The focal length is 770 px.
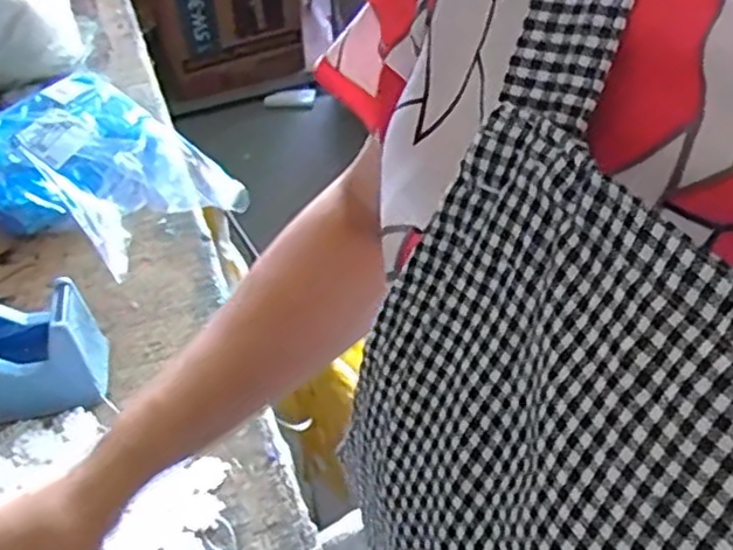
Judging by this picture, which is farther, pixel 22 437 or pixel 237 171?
pixel 237 171

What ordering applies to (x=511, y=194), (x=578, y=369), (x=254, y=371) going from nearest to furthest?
(x=578, y=369) < (x=511, y=194) < (x=254, y=371)

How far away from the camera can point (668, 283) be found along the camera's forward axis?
0.149 meters

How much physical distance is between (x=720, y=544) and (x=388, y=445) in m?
0.096

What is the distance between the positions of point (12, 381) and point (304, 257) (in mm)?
323

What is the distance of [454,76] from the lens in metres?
0.223

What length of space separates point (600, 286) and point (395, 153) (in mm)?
88

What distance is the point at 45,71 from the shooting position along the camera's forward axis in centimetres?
97.9

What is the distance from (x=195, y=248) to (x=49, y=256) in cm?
14.9

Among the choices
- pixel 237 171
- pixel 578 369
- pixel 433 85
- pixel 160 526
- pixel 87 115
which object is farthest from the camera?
pixel 237 171

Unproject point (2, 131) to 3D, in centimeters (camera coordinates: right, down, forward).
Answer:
(-38.4, -15.2, 78.3)

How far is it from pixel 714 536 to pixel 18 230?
0.752 metres

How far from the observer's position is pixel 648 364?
150mm

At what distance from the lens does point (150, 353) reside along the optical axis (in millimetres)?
676

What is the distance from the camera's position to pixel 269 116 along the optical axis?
219.4cm

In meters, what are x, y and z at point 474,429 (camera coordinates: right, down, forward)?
(0.025, 0.037, 0.191)

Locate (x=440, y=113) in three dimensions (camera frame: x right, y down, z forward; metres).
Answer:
(0.021, -0.048, 0.228)

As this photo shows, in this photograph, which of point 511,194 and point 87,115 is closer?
point 511,194

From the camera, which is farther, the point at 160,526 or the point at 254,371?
the point at 160,526

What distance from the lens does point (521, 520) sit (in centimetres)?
17.3

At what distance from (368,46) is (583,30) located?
0.155m

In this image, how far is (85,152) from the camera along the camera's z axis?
30.11 inches

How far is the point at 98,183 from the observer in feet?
2.399
